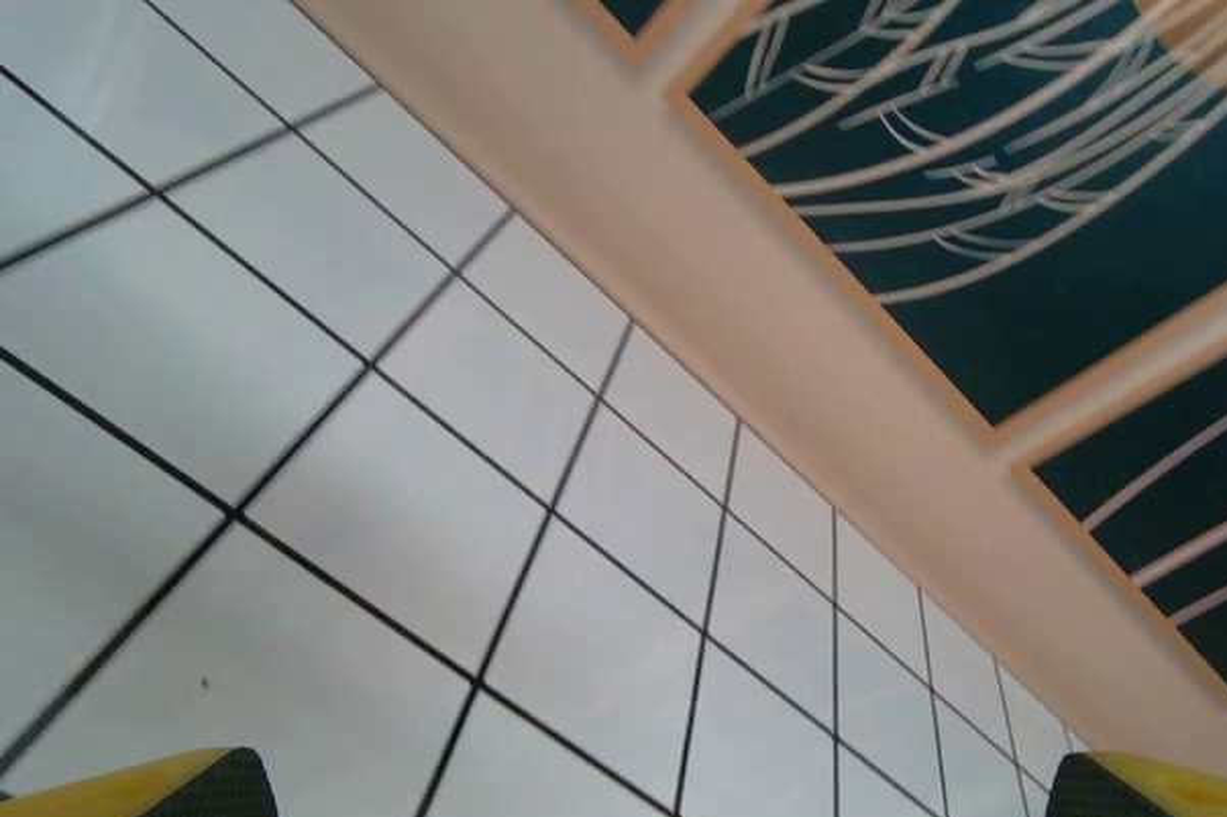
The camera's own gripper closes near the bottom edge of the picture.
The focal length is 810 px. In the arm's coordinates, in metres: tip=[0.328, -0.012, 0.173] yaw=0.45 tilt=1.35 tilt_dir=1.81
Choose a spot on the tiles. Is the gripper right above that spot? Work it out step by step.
Tiles: pixel (123, 143)
Where the gripper would land: below the picture
Offset right in the picture ≈ -0.134 m
Offset up in the picture ≈ 0.271 m
Picture right, in the arm's axes = (cos(yaw), sin(yaw)) = (cos(0.45), sin(0.45)) = (0.900, 0.435)
Picture up, in the arm's axes = (-sin(yaw), cos(yaw)) = (-0.435, 0.900)
Move = offset right × picture right + offset up × picture up = -0.134 × (0.900, 0.435) + 0.271 × (-0.435, 0.900) = (-0.238, 0.186) m
Goal = tip + move = (0.328, -0.012) + (-0.238, 0.186) = (0.090, 0.174) m
Distance to move = √((-0.238)² + 0.186²) = 0.302 m
Lined up (within 0.02 m)? 0.302 ≥ 0.02, so no
